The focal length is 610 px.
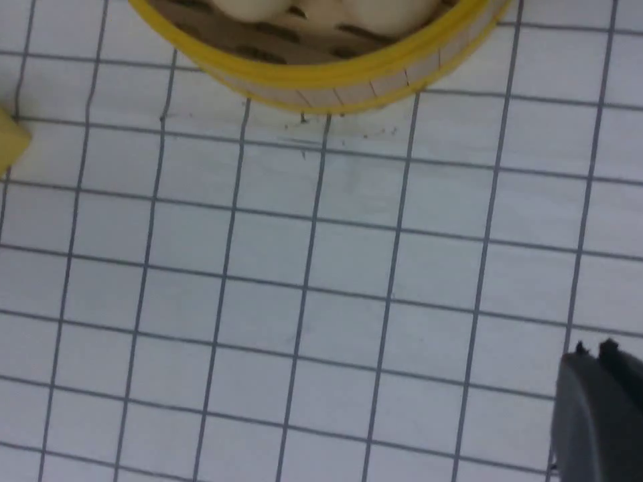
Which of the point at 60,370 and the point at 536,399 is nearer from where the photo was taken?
the point at 536,399

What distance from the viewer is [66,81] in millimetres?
403

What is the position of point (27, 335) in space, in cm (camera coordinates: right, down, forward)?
(-19.0, 6.1, 40.5)

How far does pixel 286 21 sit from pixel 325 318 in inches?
6.52

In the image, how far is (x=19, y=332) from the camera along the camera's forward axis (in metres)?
0.406

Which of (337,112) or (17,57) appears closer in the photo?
(337,112)

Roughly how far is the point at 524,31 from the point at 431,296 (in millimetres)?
154

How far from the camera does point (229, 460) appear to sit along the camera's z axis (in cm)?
36.5

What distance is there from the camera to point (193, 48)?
0.303 m

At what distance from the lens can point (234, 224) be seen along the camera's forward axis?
0.367 meters

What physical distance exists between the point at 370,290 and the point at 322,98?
0.109m

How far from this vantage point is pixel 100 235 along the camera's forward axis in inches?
15.51

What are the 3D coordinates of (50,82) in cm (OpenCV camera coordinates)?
(-17.4, -10.3, 40.7)

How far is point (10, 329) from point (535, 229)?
0.334 metres

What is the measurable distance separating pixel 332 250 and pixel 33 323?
20.7 centimetres

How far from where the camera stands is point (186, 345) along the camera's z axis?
0.375 meters

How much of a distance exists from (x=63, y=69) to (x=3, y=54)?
49mm

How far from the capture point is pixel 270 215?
360 millimetres

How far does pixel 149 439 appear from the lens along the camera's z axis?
380 mm

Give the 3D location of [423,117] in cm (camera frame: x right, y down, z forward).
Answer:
(5.7, -6.9, 33.9)
